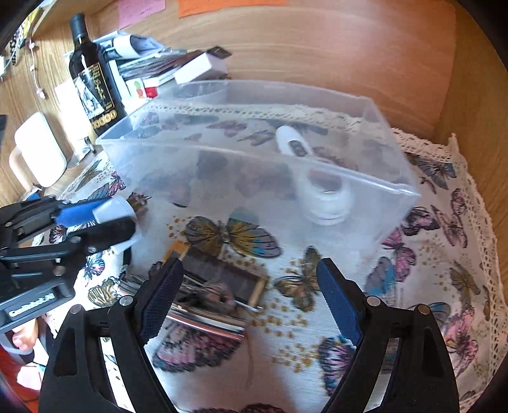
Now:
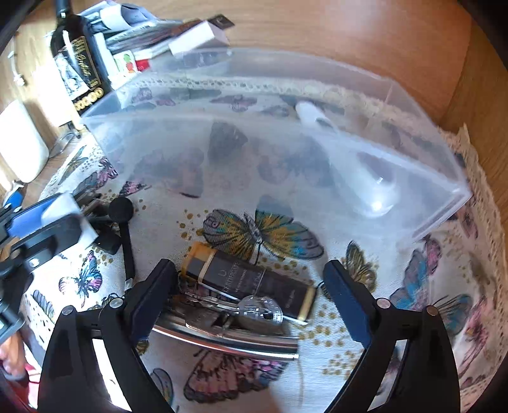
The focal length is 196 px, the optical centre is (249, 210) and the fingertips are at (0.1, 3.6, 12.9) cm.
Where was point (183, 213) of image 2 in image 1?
[172, 218]
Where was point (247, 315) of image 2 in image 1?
[205, 296]
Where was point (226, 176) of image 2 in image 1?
[209, 191]
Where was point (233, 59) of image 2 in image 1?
[229, 88]
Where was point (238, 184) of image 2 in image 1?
[218, 197]
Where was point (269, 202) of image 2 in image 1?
[241, 212]
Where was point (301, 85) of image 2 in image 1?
[289, 110]
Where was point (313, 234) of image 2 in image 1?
[274, 238]
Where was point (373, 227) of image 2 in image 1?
[331, 234]
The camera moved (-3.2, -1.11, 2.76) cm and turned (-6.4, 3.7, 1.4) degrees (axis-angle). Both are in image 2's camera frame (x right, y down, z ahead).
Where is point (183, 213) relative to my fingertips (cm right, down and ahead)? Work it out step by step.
Same point in image 1: (172, 218)
Lens distortion: too large to triangulate
Depth ≈ 13.1 cm
Right of the camera ≈ -4.6 cm
Down from the camera ≈ 0.3 cm
Offset = (right, down, depth) − fingertips = (-4.6, 0.3, 13.1) − (0.1, 3.6, 12.9) = (-4.7, -3.3, 0.2) cm
Between the fingers? no
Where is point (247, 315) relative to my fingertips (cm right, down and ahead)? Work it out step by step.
Same point in image 1: (205, 296)
Lens distortion: noticeable, but triangulation still works here
Without the rotation = (205, 296) rotated by (6.4, -3.7, -1.4) degrees = (195, 273)
Parallax in x = 195 − 247 = -52 px
Pixels from centre = 195 − 249 = -54 px
Depth = (focal length × move right − pixels from centre × move ahead) / parallax = (196 × (-3.2) − (-54) × 2.76) / (-52) = (-627.2 − (-149.04)) / (-52) = -478.16 / (-52) = 9.2 cm
Right of the camera ≈ -0.1 cm
Down from the camera ≈ 5.5 cm
Offset = (right, down, depth) − fingertips = (-0.1, 5.5, 9.2) − (0.1, 3.6, 12.9) = (-0.2, 1.9, -3.7) cm
Between the fingers? maybe
